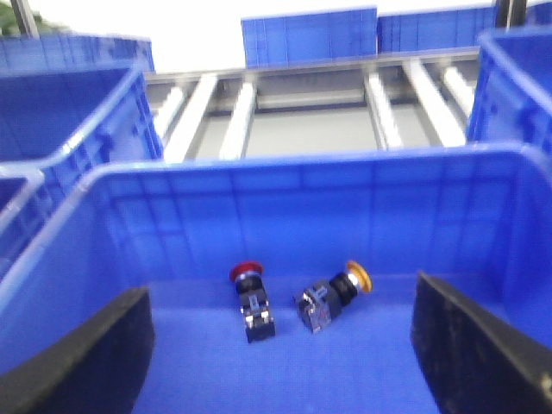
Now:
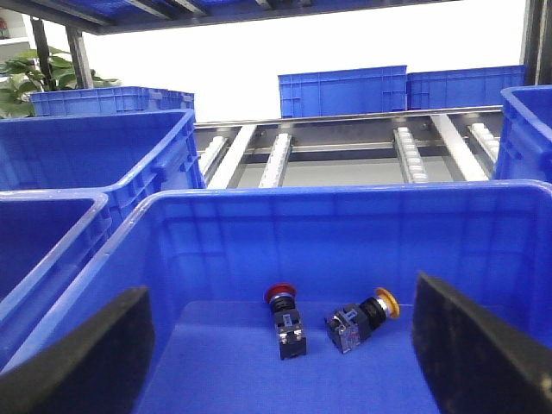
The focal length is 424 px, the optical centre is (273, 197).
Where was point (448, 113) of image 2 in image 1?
[420, 62]
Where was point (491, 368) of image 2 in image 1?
on the gripper
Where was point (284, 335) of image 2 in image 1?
[250, 319]
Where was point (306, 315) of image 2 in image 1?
[274, 293]
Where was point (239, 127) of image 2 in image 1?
[198, 81]
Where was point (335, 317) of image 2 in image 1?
[305, 296]
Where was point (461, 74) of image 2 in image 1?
[432, 16]
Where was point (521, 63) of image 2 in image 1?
[494, 4]
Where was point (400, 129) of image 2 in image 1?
[371, 81]
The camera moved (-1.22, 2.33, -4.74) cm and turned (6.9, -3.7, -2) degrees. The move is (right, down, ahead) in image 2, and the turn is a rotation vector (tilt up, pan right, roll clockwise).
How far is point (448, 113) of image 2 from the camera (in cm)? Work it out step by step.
In image 1: (420, 62)
Lens distortion: small
With the camera's turn undone = (420, 62) rotated by (-6.9, 3.7, 2) degrees = (450, 119)
Disparity in y = 119 - 113 = 6 px, too small to triangulate
Depth ≈ 107.1 cm
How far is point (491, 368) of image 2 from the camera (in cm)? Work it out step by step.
In image 1: it moves with the camera, so can't triangulate
Depth ≈ 7.9 cm
